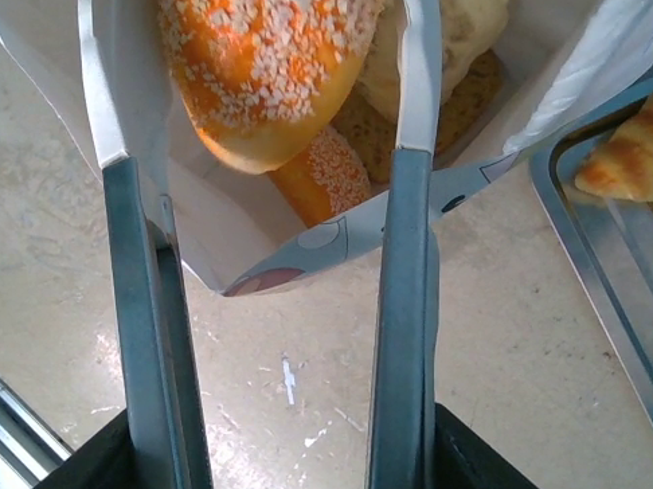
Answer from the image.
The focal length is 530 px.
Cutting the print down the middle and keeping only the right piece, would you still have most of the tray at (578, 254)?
yes

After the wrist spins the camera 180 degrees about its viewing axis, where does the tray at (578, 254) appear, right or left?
left

